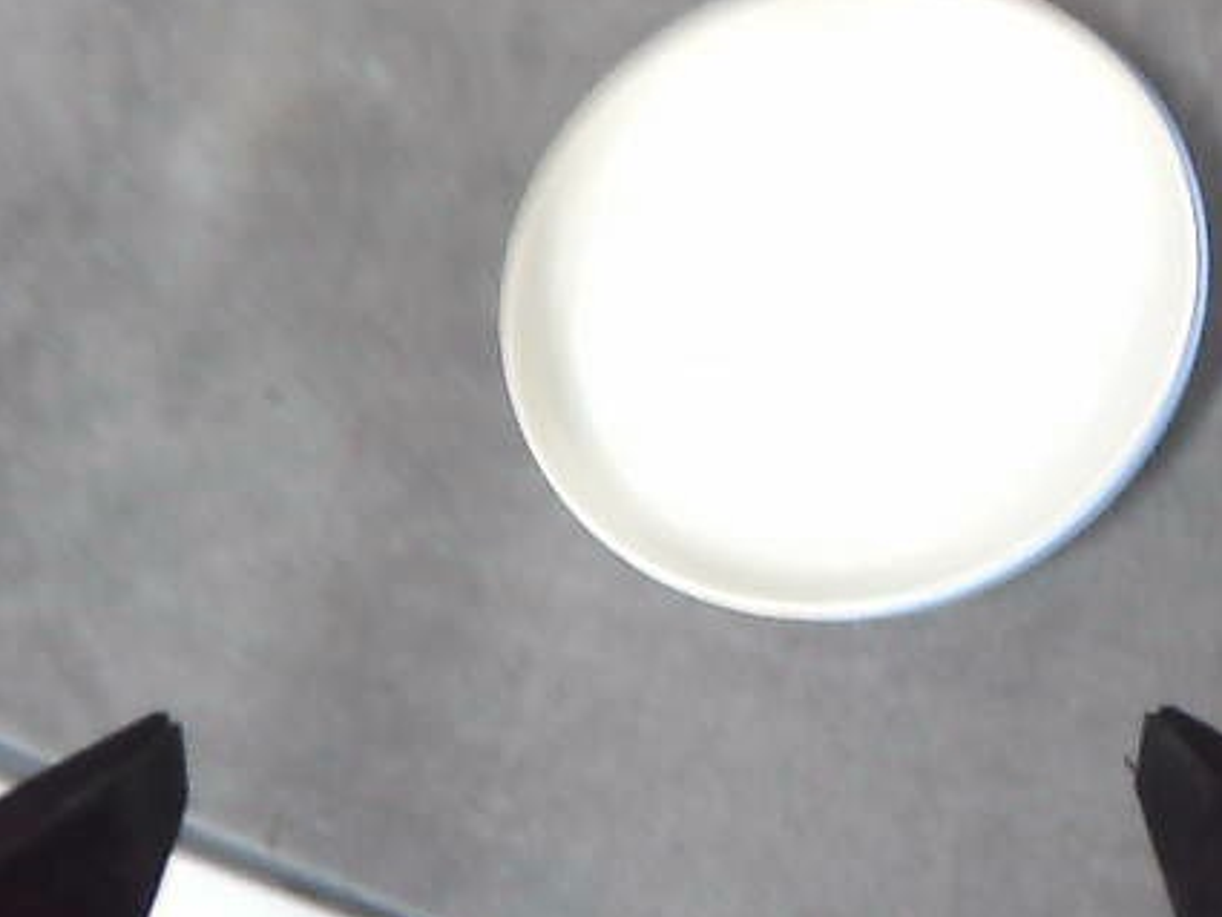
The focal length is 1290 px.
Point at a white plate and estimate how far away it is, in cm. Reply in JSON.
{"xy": [858, 257], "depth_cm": 40.1}
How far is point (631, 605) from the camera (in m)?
0.408
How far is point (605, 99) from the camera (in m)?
0.434
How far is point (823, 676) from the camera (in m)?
0.379
